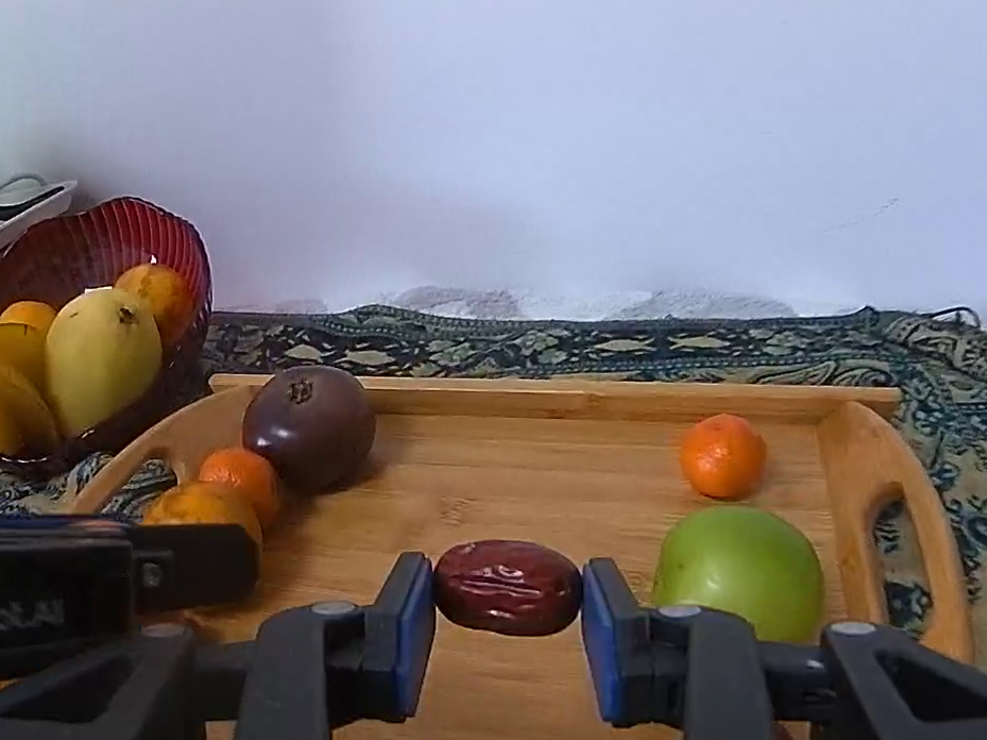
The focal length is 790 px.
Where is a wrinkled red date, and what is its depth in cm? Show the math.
Location: (491, 584)
Edge pixels: (507, 540), (507, 634)
Size in pixels = 634 - 540 = 94 px
Physical size ≈ 1.7 cm
Distance from the camera = focal length * physical size / size in pixels = 790 * 1.7 / 94 = 14.3 cm
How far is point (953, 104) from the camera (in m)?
0.466
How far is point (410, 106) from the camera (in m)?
0.565
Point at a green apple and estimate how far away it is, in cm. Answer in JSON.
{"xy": [738, 559], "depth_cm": 22.8}
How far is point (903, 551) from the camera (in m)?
0.296
